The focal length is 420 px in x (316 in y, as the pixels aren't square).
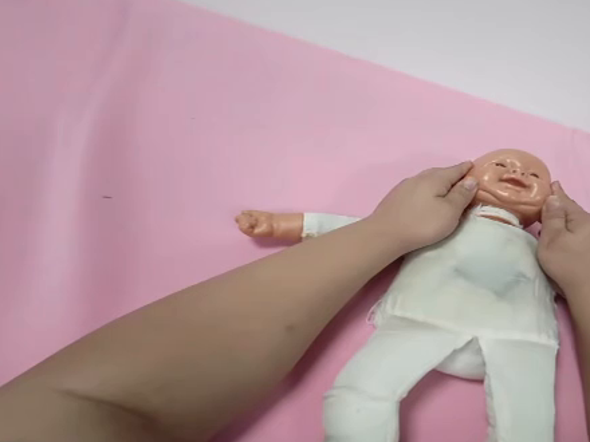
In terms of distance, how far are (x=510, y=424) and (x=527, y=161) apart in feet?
1.08

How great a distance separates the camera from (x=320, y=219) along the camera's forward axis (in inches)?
17.02

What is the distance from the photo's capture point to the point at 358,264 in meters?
0.35

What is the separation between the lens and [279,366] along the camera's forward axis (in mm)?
320

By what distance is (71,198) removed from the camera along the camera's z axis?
509 millimetres

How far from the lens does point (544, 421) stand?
246mm

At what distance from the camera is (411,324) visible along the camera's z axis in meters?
0.32

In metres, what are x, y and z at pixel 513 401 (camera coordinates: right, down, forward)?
(0.143, 0.169, 0.256)

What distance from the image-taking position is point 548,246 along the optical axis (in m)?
0.34

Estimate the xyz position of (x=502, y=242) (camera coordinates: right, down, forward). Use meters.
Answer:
(0.186, 0.026, 0.358)

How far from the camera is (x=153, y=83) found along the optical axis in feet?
2.22

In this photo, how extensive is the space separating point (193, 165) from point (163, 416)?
1.168ft

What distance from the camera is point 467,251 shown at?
0.35 meters

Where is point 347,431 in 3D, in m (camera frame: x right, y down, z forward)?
(0.031, 0.175, 0.266)
